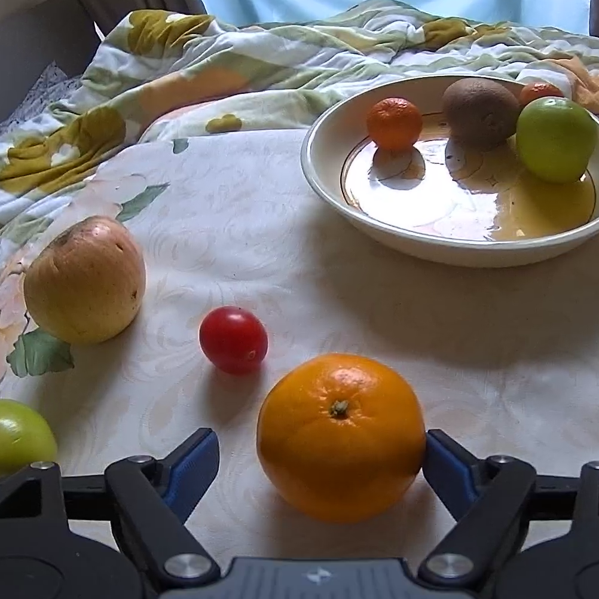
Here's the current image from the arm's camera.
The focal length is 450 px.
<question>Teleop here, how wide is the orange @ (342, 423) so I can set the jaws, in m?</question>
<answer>About 0.048 m.</answer>
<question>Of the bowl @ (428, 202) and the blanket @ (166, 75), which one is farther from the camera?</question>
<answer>The blanket.</answer>
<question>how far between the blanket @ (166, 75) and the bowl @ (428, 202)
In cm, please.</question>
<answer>About 82.4 cm.</answer>
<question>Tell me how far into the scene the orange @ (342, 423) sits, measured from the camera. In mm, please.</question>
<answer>About 114 mm.</answer>
